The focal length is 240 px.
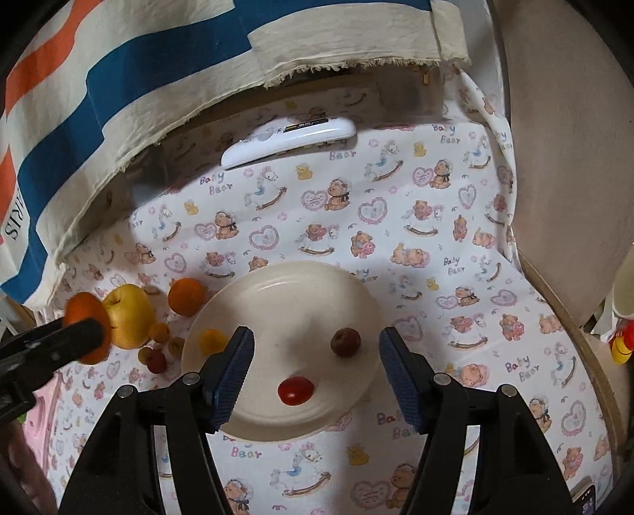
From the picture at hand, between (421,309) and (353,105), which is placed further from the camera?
(353,105)

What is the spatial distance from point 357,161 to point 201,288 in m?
0.246

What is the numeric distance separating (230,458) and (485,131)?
44.1cm

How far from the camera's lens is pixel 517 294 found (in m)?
0.213

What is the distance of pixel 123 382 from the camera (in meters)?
0.220

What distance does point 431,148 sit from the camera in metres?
0.232

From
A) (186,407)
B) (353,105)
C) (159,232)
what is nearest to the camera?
(186,407)

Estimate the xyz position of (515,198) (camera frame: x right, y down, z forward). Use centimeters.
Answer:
(24.5, -8.5, 21.8)

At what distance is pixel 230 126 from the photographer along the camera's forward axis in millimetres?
301

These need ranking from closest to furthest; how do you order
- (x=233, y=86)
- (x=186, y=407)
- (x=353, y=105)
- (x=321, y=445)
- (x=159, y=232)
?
(x=186, y=407) → (x=321, y=445) → (x=233, y=86) → (x=159, y=232) → (x=353, y=105)

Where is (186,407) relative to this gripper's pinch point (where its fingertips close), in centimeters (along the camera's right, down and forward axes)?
(-4.2, 0.7, -7.1)

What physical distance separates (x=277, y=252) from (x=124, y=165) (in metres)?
0.205

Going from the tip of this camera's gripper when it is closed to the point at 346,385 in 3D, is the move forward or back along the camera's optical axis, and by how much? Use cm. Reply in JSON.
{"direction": "forward", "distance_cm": 4.9}

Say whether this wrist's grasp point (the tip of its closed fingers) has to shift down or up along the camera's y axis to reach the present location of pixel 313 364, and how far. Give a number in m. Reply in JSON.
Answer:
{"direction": "down", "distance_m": 0.049}

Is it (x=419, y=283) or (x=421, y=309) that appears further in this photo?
(x=419, y=283)

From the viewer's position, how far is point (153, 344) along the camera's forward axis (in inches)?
10.40

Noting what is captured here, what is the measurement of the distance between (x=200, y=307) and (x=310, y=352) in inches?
6.71

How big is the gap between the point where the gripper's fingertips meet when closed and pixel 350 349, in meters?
0.074

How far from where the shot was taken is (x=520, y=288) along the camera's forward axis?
218mm

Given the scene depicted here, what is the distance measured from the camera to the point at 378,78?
218mm

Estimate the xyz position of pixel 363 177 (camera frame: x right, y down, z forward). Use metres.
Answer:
(0.051, -0.097, 0.248)

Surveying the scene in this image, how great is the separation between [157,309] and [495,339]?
0.436 m

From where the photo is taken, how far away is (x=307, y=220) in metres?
0.275

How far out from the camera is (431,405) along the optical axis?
0.064 metres

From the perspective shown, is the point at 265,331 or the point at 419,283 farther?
the point at 419,283

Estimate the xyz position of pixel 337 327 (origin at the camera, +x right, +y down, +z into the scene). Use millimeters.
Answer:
(19, 57, 227)

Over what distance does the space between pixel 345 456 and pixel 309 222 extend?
23.8 centimetres
